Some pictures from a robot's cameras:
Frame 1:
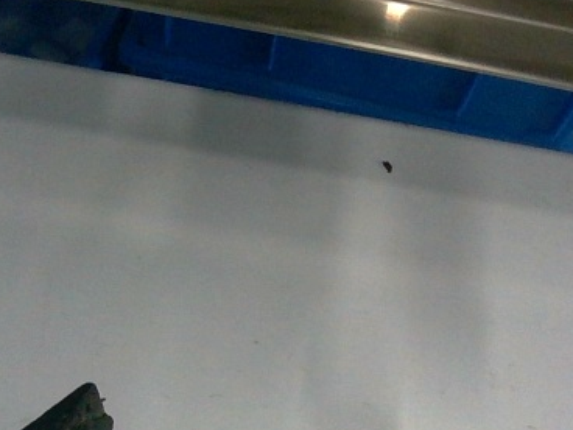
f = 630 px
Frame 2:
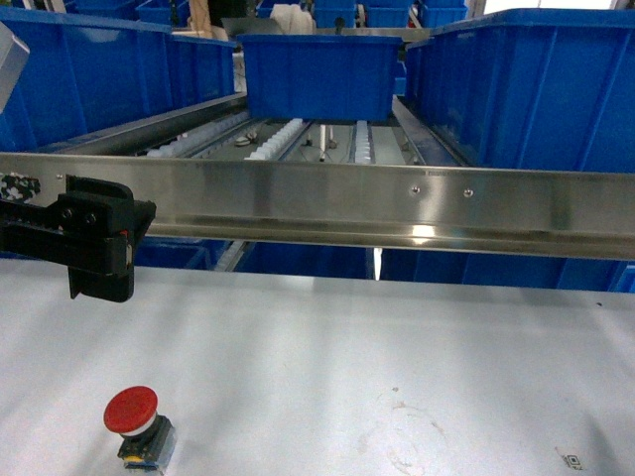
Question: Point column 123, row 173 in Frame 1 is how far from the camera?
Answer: 10.7 in.

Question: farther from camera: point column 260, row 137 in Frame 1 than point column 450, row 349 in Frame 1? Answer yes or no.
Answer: Yes.

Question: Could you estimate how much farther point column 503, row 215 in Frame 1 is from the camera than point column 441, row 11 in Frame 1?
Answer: 2.5 in.

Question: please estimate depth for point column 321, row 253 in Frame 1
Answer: 10.2 in.

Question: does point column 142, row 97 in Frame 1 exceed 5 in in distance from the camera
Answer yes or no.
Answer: Yes.

